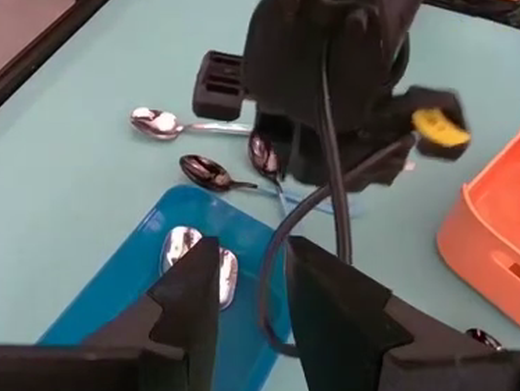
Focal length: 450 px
<question>Is the spoon @ (156, 123) located on the left relative to the gripper in this image? Answer yes or no.</question>
<answer>Yes</answer>
<question>Question for the scene: gripper goes 60 cm ahead in its facing direction — is the spoon @ (156, 123) still beyond it? Answer yes or no.</question>
<answer>No</answer>
